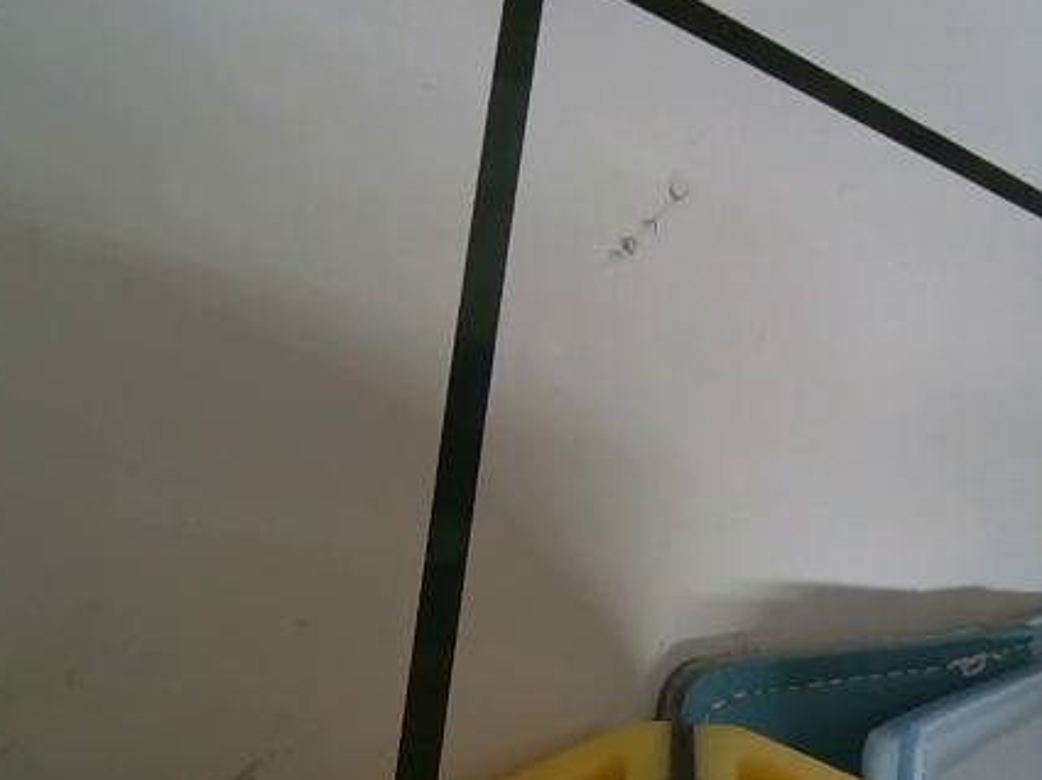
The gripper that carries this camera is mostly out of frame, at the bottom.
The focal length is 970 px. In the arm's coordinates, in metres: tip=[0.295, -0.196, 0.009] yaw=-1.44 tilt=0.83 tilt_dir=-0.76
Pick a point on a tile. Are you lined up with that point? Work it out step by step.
Tile: pixel (773, 425)
Where the gripper would land if lowered straight down: (656, 768)
Offset right in the image ≈ 0.016 m
Offset up in the image ≈ 0.034 m
Image right, in the arm's axes = (cos(yaw), sin(yaw)) = (cos(-1.44), sin(-1.44)) = (0.130, -0.991)
Image up, in the arm's axes = (-sin(yaw), cos(yaw)) = (0.991, 0.130)
Move = offset right * image right + offset up * image up = 0.016 * (0.130, -0.991) + 0.034 * (0.991, 0.130) = (0.036, -0.011) m
Goal = tip + move = (0.295, -0.196) + (0.036, -0.011) = (0.331, -0.207) m
Length of the move = sqrt(0.036^2 + (-0.011)^2) = 0.038 m
Lined up (within 0.02 m)? 0.038 >= 0.02, so no
